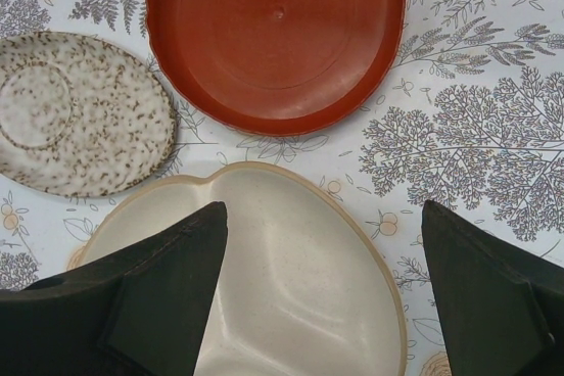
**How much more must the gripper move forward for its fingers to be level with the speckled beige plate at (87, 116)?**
12.7 centimeters

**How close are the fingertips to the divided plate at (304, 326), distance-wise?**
12.7 centimeters

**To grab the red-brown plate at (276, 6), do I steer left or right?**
left

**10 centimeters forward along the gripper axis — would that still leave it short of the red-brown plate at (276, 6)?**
yes

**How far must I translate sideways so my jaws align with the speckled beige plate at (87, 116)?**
left 17.3 centimeters

